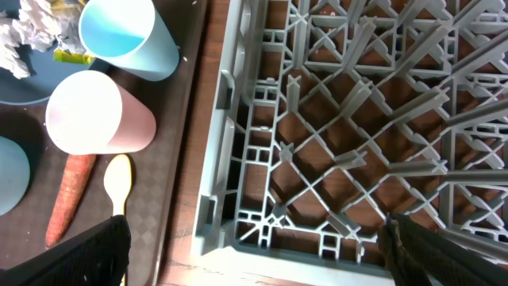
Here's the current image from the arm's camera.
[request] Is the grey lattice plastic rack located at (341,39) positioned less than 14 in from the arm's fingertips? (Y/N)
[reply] Y
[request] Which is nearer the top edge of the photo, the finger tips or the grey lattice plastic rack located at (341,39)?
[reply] The grey lattice plastic rack located at (341,39) is nearer the top of the photo than the finger tips.
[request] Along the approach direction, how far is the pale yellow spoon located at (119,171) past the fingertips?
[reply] Around 18.4 cm forward.
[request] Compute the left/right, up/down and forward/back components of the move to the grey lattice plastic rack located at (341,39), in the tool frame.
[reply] Measured from the fingertips in the gripper frame, the grey lattice plastic rack located at (341,39) lies 9.9 cm right, 5.6 cm up and 23.6 cm forward.
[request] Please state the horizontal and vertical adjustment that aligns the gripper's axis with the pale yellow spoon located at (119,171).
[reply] The alignment correction needed for the pale yellow spoon located at (119,171) in the gripper's frame is 15.5 cm left and 8.4 cm down.
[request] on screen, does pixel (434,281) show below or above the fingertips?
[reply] Pixel (434,281) appears below the fingertips in the shot.
